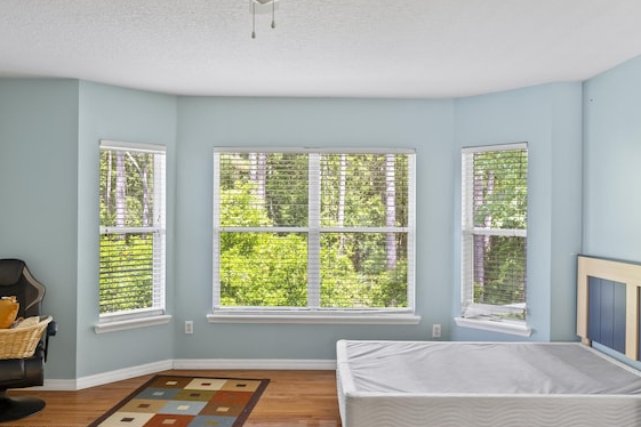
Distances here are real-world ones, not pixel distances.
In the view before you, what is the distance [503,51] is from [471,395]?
2.15 metres

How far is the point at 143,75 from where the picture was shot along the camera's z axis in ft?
14.2

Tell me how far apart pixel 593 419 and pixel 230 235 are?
321 cm

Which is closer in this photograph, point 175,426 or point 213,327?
point 175,426

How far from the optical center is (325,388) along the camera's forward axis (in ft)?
14.8

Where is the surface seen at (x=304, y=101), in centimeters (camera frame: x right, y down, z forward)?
(-15, -102, 507)

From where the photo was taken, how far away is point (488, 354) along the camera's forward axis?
13.2 ft

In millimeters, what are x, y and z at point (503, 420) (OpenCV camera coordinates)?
(991, 1124, 3054)

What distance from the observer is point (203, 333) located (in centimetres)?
507

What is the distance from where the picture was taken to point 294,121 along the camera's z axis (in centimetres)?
508

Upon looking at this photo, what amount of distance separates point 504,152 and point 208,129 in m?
2.60

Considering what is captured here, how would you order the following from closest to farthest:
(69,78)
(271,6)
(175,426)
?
(271,6)
(175,426)
(69,78)

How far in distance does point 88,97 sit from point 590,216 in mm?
4072

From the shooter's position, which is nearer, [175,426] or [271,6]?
[271,6]

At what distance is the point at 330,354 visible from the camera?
5.08m

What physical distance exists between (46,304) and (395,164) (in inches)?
125

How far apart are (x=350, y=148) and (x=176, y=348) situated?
7.87 ft

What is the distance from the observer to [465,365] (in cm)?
375

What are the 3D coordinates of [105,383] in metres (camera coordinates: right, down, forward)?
(-1.76, 1.39, 4.59)

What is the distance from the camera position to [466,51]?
3639mm

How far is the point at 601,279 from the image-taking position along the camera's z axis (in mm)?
4087

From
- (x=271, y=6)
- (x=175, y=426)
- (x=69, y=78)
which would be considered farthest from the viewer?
(x=69, y=78)

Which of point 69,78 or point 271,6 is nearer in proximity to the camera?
point 271,6
